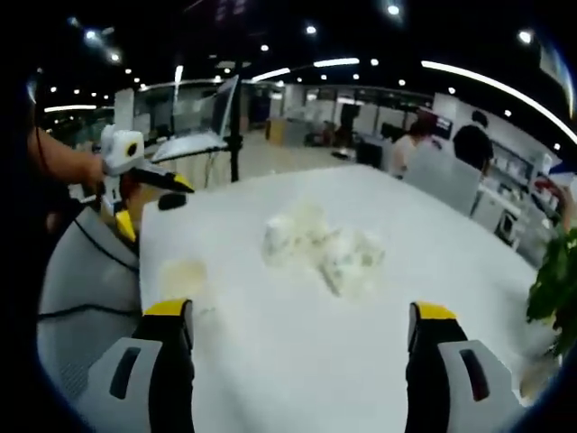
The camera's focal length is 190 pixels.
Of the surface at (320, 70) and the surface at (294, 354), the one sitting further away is the surface at (320, 70).
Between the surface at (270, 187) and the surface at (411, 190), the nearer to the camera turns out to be the surface at (270, 187).
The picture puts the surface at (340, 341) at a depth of 9.2 inches.
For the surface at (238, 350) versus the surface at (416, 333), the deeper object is the surface at (238, 350).
